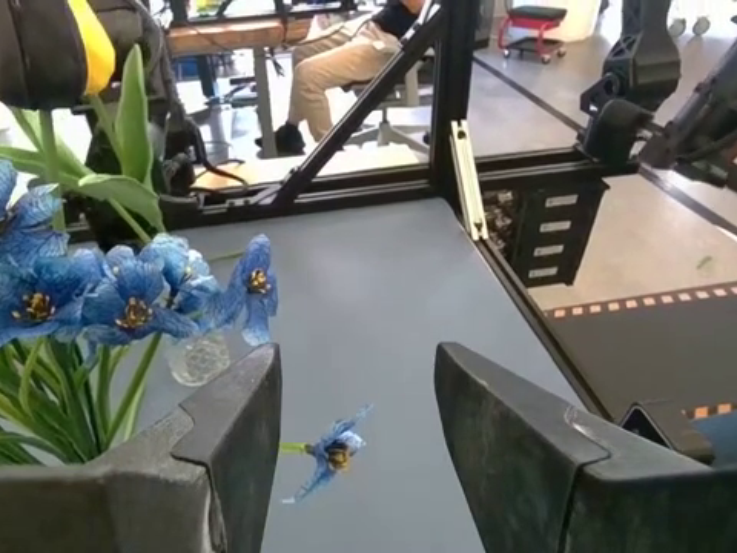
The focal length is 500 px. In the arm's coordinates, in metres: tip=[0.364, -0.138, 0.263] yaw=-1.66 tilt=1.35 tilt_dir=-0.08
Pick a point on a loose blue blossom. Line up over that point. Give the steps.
Loose blue blossom: pixel (338, 453)
Where the gripper would land: (357, 457)
Offset right in the picture ≈ -0.005 m
Offset up in the picture ≈ 0.002 m
Picture right, in the arm's axes = (cos(yaw), sin(yaw)) = (cos(-1.66), sin(-1.66)) = (-0.089, -0.996)
Picture up, in the arm's axes = (-sin(yaw), cos(yaw)) = (0.996, -0.089)
Move = offset right × picture right + offset up × picture up = -0.005 × (-0.089, -0.996) + 0.002 × (0.996, -0.089) = (0.002, 0.005) m
Goal = tip + move = (0.364, -0.138) + (0.002, 0.005) = (0.366, -0.133) m
Distance to move = √(0.002² + 0.005²) = 0.005 m
Lined up before the move (within 0.02 m)? 0.005 < 0.02, so yes
